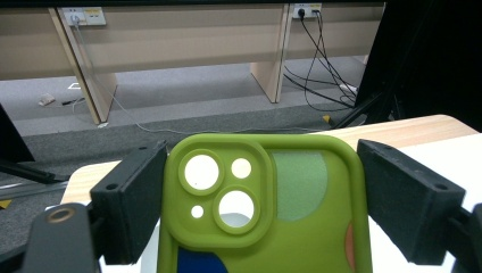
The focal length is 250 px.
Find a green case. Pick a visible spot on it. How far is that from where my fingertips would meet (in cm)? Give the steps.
Where the fingertips would meet: at (261, 153), depth ≈ 11.4 cm
Green case: at (263, 213), depth ≈ 7.8 cm
Ahead = object depth - fingertip depth = 7.8 - 11.4 = -3.6 cm
Right of the fingertips ≈ -0.2 cm
Down from the fingertips ≈ 1.7 cm
Total distance = √(ahead² + right² + down²) = √((-3.6)² + (-0.2)² + 1.7²) = 4.0 cm
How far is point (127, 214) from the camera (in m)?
0.064
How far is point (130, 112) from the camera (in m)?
1.711
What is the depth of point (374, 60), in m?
1.256
